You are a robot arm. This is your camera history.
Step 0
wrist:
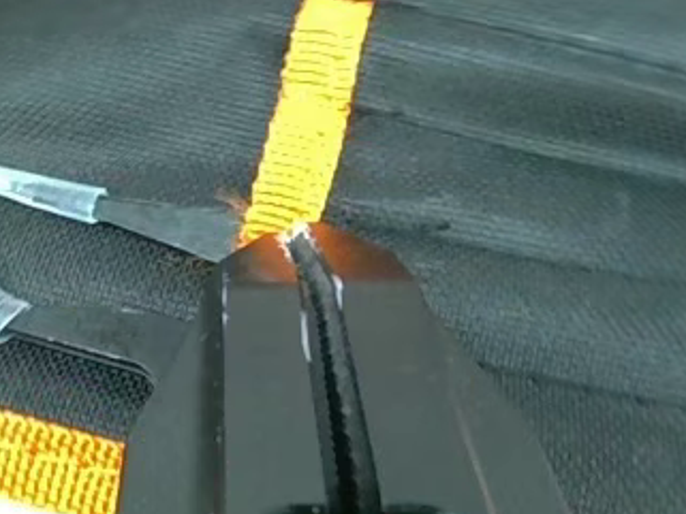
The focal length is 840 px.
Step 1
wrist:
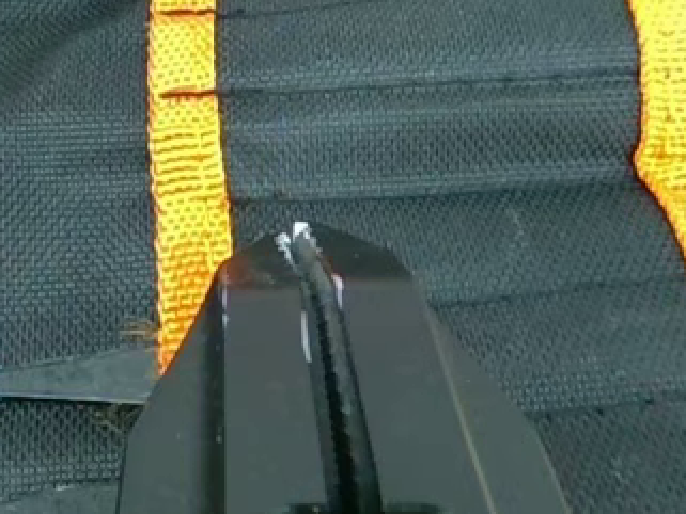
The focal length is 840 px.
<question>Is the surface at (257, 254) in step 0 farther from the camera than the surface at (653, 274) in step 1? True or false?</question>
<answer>False.</answer>
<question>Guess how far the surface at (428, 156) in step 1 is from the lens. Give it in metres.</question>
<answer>0.116 meters.</answer>
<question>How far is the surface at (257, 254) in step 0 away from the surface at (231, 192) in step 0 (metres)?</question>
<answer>0.024 meters.</answer>
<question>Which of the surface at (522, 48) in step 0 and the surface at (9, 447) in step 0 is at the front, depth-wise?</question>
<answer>The surface at (9, 447) in step 0.</answer>
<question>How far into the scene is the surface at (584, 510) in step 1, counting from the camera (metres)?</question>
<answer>0.096 meters.</answer>
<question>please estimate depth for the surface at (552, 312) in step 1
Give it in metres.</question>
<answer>0.107 meters.</answer>
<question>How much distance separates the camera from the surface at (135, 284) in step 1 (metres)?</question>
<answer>0.104 meters.</answer>
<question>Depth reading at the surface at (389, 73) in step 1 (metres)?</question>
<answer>0.116 meters.</answer>
